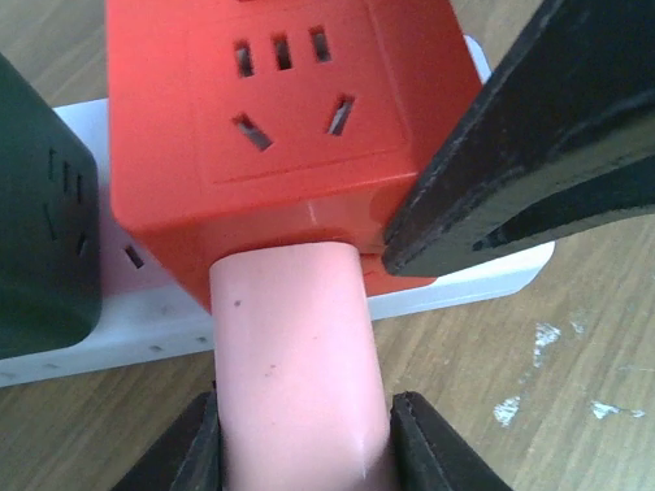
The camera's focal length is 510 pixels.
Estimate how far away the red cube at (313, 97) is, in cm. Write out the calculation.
Actual size ≈ 5.7 cm
Edges: (110, 139), (472, 66)
Size in the image = √((472 − 110)² + (139 − 66)²) = 369 px
Distance = focal length × actual size / size in the image = 510 × 5.7 / 369 = 7.9 cm
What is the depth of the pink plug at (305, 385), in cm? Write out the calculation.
Actual size ≈ 2.6 cm
Edges: (218, 398), (380, 375)
Size in the image = √((380 − 218)² + (398 − 375)²) = 164 px
Distance = focal length × actual size / size in the image = 510 × 2.6 / 164 = 8.1 cm
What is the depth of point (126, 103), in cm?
8.0
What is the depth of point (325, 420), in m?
0.075
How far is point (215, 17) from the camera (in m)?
0.086
